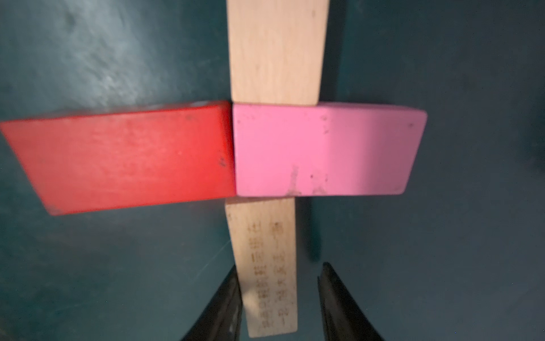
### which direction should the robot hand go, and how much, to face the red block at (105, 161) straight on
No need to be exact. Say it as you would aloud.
Left fifty-two millimetres, up sixty-four millimetres.

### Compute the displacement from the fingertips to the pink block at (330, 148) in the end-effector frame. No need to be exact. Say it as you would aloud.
Right seventeen millimetres, up sixty-five millimetres, back four millimetres.

